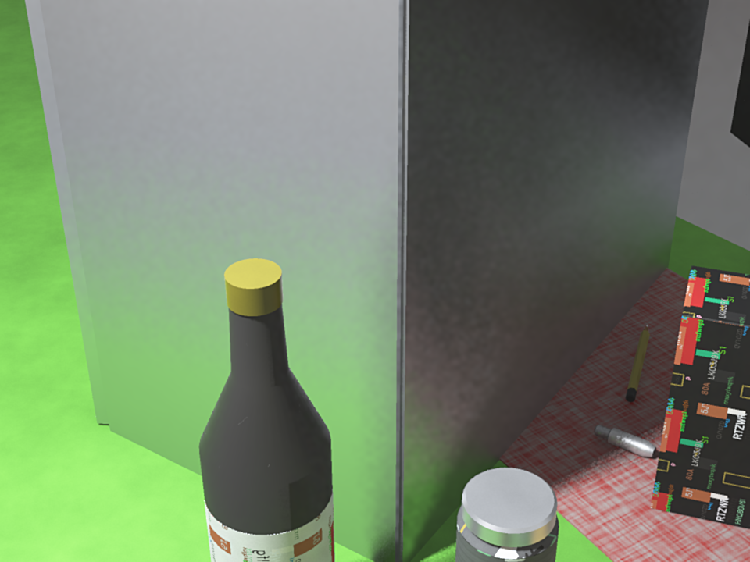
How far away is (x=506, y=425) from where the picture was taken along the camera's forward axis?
926 millimetres

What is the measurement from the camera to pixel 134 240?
2.728ft

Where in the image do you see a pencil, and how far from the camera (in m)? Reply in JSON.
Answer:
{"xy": [637, 365], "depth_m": 1.027}

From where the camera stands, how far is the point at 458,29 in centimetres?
66.5

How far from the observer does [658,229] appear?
1.12 metres

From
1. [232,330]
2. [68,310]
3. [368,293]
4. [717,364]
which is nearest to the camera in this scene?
[232,330]

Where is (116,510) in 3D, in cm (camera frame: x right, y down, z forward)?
(-19.8, 17.6, 88.8)

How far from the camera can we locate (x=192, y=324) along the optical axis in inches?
32.98

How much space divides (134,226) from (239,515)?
260 mm

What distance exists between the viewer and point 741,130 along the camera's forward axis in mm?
1138

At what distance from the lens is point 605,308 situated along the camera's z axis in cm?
105.1

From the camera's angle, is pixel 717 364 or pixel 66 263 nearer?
pixel 717 364

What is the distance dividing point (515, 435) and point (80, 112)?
0.43 m

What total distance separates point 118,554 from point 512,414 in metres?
0.32

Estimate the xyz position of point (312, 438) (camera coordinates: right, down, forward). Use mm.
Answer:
(-35, 88, 650)

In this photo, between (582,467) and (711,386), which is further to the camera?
(582,467)

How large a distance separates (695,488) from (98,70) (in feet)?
1.71

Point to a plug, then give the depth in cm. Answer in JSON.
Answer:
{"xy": [626, 441], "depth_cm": 93.6}

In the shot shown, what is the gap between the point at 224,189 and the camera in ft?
2.47
